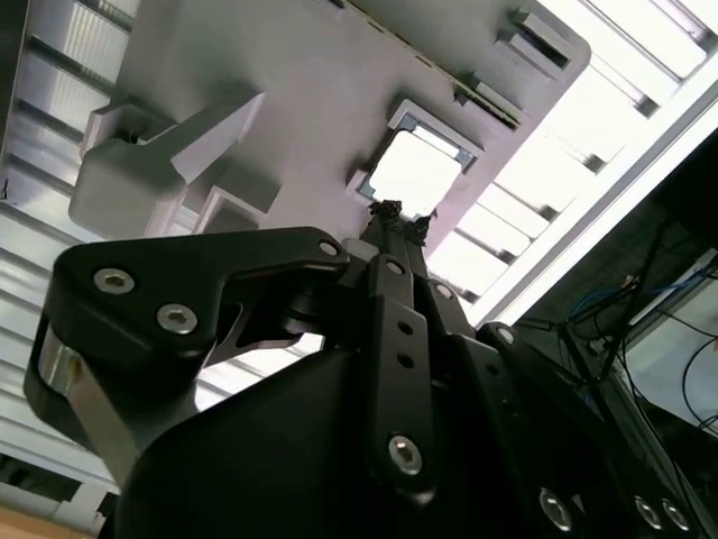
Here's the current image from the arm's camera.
what's the real distance the spot at 287,311 to the spot at 453,107
Answer: about 18.8 cm
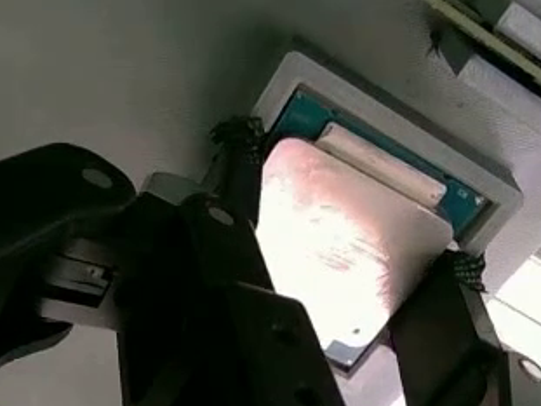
what's the real distance the spot at 329,190 to the spot at 298,331
Answer: about 5.3 cm
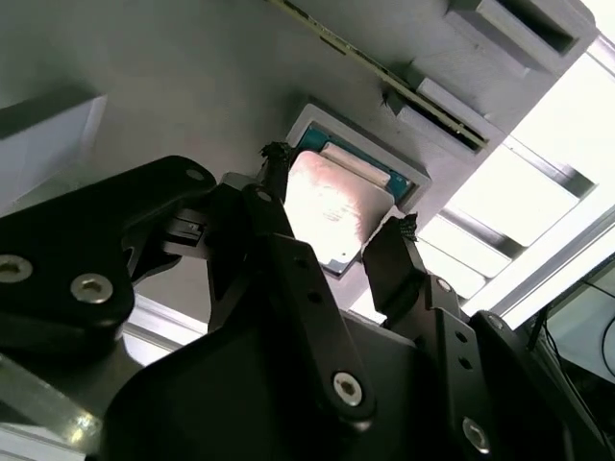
what's the real distance the spot at 535,234 to the spot at 155,27
Answer: about 18.5 cm
